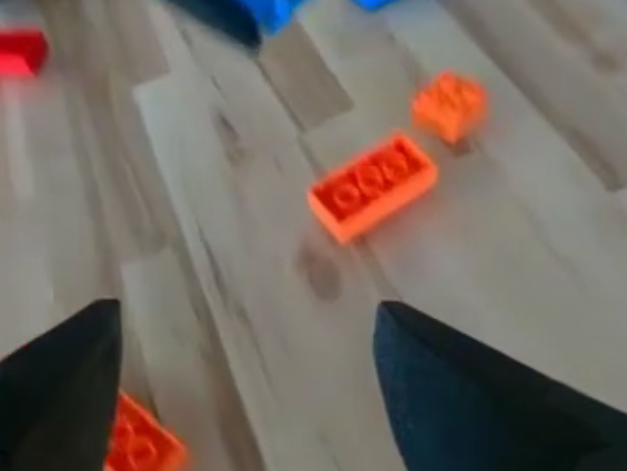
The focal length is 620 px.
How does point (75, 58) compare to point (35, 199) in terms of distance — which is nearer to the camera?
point (35, 199)

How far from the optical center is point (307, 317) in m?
0.34

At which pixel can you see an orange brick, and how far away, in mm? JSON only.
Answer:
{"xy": [141, 447], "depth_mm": 290}

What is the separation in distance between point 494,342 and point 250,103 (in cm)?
21.7

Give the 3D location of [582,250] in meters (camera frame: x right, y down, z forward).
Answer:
(0.133, 0.007, 0.342)

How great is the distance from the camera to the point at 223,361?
0.33 m

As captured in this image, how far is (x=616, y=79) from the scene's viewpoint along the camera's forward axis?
1.295 feet

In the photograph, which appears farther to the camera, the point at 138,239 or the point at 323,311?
the point at 138,239

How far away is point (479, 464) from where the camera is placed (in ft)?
0.27

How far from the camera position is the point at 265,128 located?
1.341ft

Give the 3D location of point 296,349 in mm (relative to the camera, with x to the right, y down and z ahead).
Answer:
(-10, 60, 328)

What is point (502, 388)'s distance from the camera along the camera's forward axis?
80mm

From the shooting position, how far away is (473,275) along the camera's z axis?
13.41 inches

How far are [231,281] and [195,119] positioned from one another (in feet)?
0.43

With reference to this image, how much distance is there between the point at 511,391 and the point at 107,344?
0.174 feet

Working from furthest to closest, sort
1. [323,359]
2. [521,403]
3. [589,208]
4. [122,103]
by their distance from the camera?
[122,103] > [589,208] > [323,359] > [521,403]

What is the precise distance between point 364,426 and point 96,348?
244mm

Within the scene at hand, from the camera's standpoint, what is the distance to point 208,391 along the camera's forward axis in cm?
32.1
